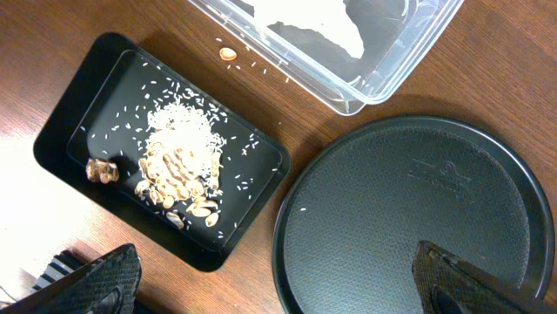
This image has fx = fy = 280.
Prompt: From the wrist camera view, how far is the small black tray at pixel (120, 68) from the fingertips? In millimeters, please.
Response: 370 mm

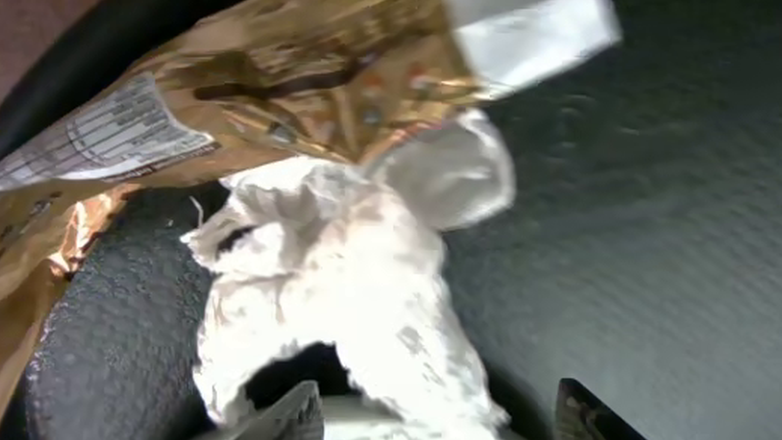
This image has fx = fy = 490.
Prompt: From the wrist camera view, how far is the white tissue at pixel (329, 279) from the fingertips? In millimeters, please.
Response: 41 mm

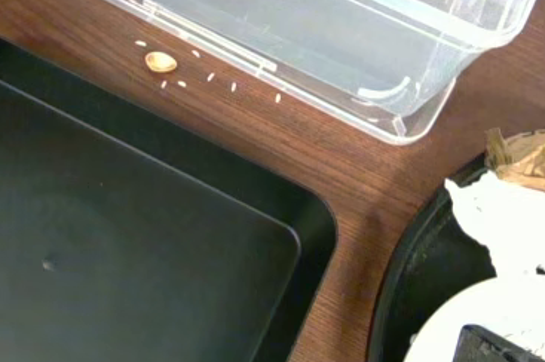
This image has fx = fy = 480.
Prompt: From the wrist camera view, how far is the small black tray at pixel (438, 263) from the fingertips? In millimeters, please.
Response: 233 mm

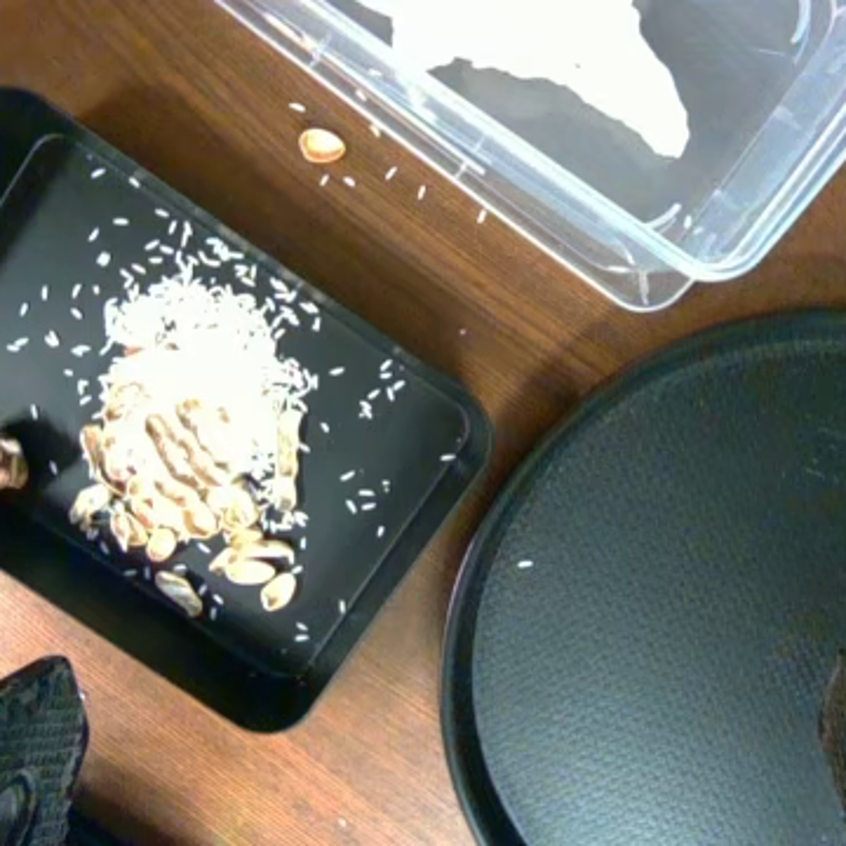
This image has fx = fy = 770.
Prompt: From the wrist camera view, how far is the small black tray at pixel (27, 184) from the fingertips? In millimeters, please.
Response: 371 mm

